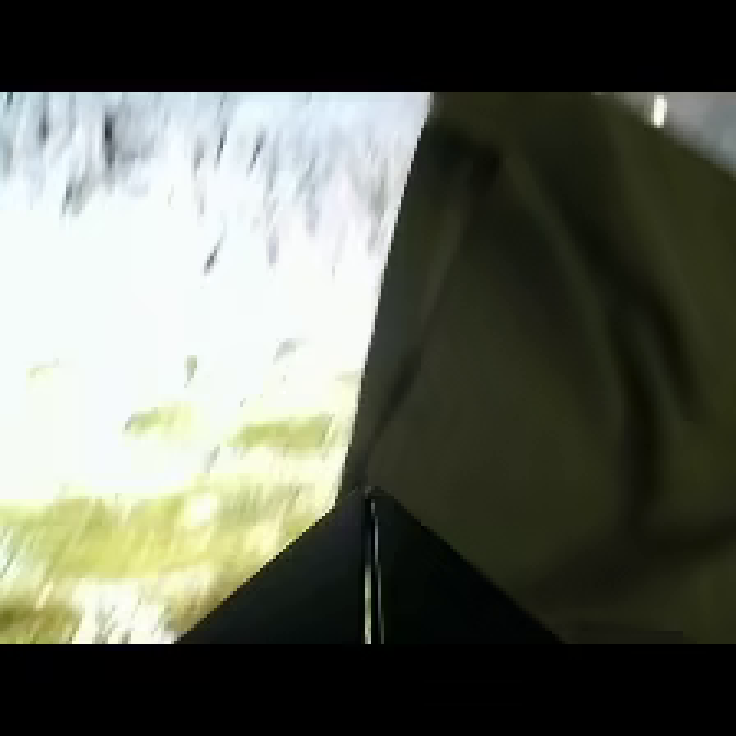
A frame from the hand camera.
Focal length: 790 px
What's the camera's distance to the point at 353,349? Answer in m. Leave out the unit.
0.346

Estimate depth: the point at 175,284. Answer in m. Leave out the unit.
0.319

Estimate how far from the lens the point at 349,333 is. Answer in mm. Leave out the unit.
346

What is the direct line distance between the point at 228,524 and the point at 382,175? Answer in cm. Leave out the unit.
17.1

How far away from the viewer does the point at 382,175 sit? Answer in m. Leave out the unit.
0.362

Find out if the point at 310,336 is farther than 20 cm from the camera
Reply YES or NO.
YES

